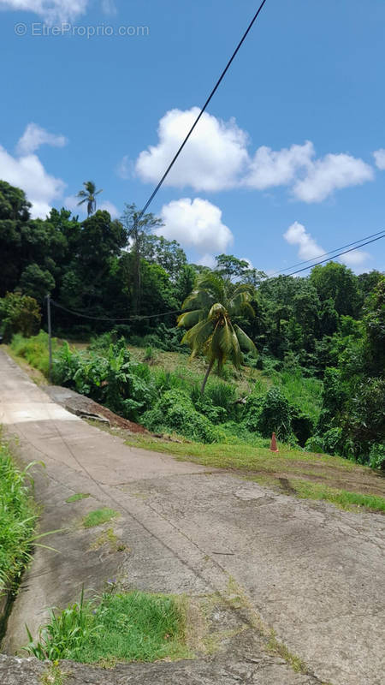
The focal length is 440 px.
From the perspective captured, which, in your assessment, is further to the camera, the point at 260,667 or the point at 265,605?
the point at 265,605

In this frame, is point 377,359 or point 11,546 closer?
point 11,546

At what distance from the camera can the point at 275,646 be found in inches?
113

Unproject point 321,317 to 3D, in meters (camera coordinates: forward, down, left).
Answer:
(41.03, -2.33, -11.87)

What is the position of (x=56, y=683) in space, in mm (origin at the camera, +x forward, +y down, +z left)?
(2338, 1791, 717)

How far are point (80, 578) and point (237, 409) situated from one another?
1607 centimetres

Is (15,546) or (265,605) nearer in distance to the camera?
(265,605)

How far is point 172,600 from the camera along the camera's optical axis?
336cm

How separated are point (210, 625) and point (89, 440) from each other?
765 cm

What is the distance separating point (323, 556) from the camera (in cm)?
407

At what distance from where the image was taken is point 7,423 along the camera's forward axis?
38.9 feet

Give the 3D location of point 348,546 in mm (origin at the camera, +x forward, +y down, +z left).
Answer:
(4285, 1965, -1504)

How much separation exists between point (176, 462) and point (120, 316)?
31.0 metres

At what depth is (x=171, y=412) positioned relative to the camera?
14.9 m

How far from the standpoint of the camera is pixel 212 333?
1952 centimetres

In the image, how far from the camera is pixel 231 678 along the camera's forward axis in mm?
2539

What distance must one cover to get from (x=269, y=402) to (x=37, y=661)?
15339mm

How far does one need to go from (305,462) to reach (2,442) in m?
6.54

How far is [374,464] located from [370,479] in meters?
3.78

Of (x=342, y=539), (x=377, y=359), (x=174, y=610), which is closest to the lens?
(x=174, y=610)

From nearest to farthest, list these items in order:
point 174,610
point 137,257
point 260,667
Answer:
point 260,667
point 174,610
point 137,257

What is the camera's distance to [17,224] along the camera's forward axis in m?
32.7

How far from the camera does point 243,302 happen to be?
19.2m
